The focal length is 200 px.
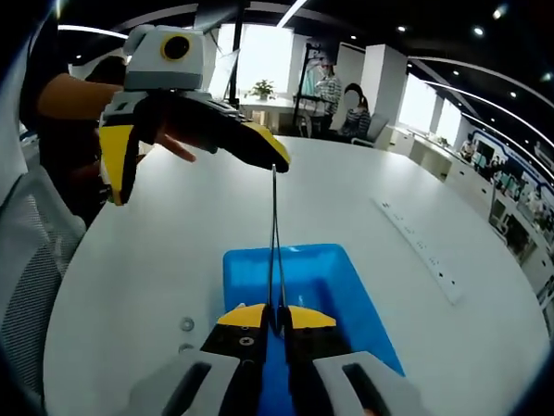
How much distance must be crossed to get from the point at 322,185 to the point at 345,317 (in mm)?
300

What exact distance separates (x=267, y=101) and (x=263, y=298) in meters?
2.802

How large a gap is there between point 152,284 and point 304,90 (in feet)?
6.458

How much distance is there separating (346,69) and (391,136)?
72.53 inches

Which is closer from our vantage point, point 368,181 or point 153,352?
point 153,352

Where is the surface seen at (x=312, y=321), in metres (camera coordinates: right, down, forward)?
(0.018, 0.056, 0.084)

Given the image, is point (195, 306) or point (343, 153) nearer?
point (195, 306)

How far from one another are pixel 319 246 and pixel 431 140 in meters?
5.190

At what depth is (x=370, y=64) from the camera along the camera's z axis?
9.931 ft

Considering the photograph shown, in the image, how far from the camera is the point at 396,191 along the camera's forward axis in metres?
0.465

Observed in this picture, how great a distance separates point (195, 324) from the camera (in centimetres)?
15.4

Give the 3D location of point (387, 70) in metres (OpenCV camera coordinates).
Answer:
(2.237, -2.848, 2.790)

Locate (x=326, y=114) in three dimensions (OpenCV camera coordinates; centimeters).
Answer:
(58.9, -113.0, 211.3)

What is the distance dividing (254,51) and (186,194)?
424.2 cm

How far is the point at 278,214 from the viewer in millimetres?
316

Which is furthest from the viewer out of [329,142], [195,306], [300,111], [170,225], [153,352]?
[300,111]

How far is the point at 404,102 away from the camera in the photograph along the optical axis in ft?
11.836

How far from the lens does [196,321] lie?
0.516 feet

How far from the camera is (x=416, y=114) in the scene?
3.812 m

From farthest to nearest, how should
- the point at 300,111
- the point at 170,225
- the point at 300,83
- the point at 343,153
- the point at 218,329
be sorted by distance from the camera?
the point at 300,111 → the point at 300,83 → the point at 343,153 → the point at 170,225 → the point at 218,329

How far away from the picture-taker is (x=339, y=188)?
42.3 cm

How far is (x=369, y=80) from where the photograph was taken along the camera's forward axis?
3.191 metres

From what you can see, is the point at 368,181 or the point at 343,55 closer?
the point at 368,181
